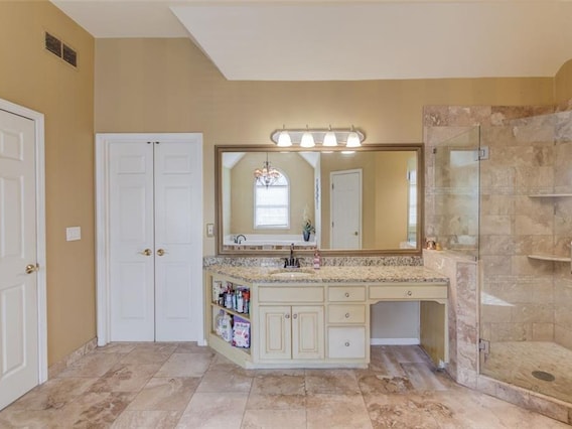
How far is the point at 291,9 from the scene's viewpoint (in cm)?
231

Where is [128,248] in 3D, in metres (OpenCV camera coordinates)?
(-1.62, 0.35, 3.30)

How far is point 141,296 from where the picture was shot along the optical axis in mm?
3300

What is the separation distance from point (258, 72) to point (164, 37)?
103 cm

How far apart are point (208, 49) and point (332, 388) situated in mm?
2950

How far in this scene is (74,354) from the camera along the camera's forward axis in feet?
9.46

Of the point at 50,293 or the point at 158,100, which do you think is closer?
the point at 50,293

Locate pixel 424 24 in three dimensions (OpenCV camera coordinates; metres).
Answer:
(1.08, -1.48, 2.39)

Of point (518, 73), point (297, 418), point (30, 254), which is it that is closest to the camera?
point (297, 418)

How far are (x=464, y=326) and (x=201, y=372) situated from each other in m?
2.19

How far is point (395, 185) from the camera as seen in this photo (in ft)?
10.1

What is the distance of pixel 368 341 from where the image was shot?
2.63 meters

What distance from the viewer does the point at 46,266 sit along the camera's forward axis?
2582mm

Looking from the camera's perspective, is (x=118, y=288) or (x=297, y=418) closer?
(x=297, y=418)

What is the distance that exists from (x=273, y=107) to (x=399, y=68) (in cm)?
125

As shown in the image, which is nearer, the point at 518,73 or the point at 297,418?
the point at 297,418

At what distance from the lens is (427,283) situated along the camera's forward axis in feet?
8.51

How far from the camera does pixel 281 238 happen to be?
316 centimetres

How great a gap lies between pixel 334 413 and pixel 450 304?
128 cm

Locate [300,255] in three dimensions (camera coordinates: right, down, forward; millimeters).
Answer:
(152, 412, 3159)

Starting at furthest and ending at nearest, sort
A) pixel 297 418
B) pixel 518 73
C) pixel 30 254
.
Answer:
pixel 518 73
pixel 30 254
pixel 297 418

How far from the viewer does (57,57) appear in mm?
2715

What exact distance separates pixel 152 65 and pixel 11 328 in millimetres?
2520
